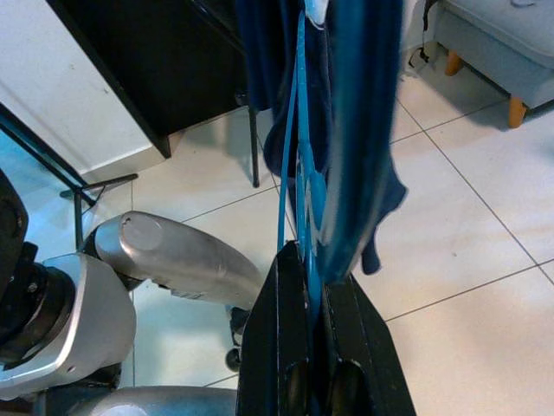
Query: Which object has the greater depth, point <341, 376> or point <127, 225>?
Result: I think point <127, 225>.
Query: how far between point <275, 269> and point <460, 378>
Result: Somewhere around 86.0 centimeters.
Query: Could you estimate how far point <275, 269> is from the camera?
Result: 8.1 centimeters from the camera.
